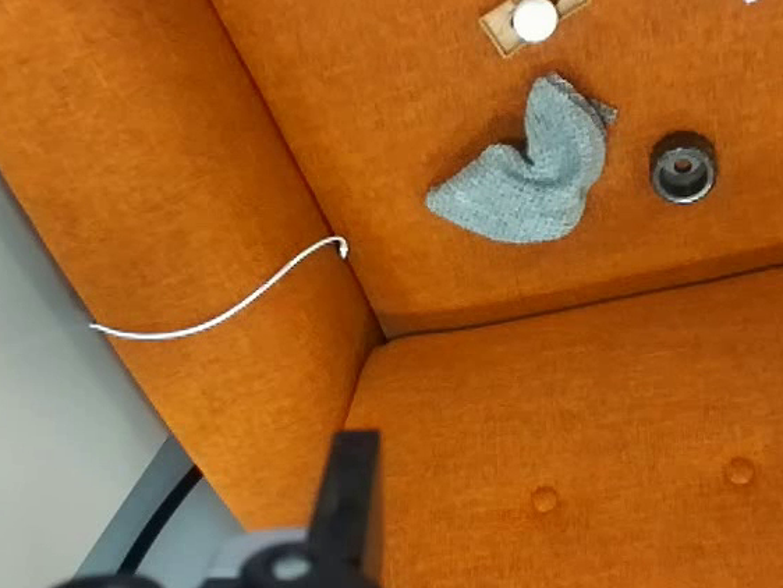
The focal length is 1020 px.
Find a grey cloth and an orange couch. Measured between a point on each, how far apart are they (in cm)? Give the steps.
Grey cloth: at (514, 198), depth ≈ 93.1 cm
Orange couch: at (663, 393), depth ≈ 92.8 cm
Gap across the image ≈ 22.3 cm
Depth gap = 93.1 − 92.8 = 0.3 cm
Straight-line distance = √(gap across the image² + depth gap²) = √(22.3² + 0.3²) = 22.3 cm
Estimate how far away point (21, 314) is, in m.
1.013
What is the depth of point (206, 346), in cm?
101.2
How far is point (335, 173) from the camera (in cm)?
104.7
